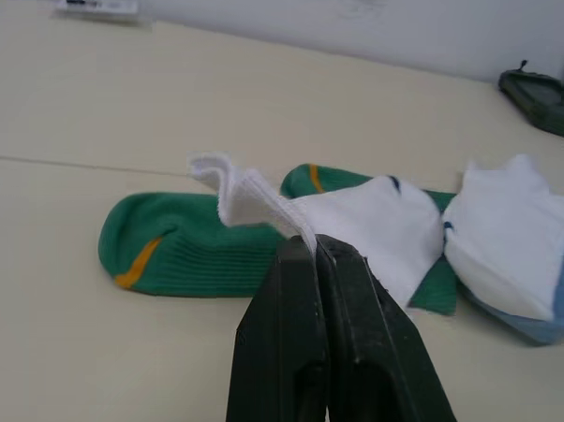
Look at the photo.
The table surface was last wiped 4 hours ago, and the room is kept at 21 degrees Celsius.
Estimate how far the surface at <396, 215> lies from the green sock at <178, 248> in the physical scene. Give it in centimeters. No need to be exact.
13 cm

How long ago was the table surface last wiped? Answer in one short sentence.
The table surface was last wiped 4 hours ago.

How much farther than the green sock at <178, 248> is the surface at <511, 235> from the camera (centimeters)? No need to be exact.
6 cm

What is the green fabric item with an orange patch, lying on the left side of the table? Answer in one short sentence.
It is a green sock.

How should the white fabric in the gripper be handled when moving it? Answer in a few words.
Grip firmly, lift slowly, avoid snagging.

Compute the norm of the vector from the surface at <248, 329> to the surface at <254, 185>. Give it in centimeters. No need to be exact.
4 cm

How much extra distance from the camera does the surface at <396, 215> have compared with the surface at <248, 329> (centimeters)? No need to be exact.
16 cm

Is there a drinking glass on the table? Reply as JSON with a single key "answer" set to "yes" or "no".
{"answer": "no"}

